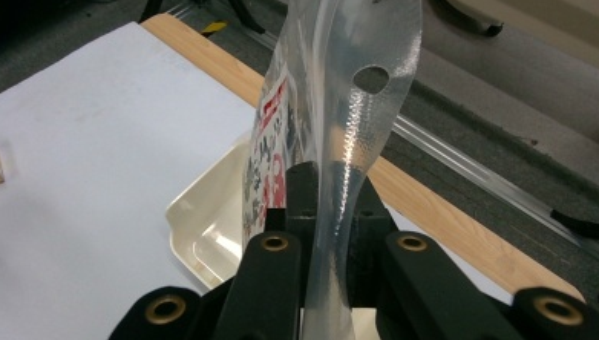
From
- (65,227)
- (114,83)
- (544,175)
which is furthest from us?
(544,175)

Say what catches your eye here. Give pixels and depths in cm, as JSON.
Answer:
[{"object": "tray", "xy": [199, 227], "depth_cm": 38.4}]

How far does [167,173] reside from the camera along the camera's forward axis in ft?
1.417

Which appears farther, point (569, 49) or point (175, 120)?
point (569, 49)

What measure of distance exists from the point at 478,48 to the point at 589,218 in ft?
2.799

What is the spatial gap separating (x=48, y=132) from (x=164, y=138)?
158 millimetres

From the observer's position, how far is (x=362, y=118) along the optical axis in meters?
0.087

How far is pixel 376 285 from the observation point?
0.079 metres

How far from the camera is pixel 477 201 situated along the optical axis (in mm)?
1174

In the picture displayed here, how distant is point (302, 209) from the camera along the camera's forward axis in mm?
85

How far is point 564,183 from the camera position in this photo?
123.5cm

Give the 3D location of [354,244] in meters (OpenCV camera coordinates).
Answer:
(0.013, 0.018, 0.081)

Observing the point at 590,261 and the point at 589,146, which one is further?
the point at 589,146

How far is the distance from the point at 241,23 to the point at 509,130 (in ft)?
4.085

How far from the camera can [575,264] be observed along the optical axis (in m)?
1.086

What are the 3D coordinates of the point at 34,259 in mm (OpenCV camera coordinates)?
(-298, 101, 364)

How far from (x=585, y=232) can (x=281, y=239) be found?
4.568 feet

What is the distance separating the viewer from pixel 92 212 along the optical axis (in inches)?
15.66
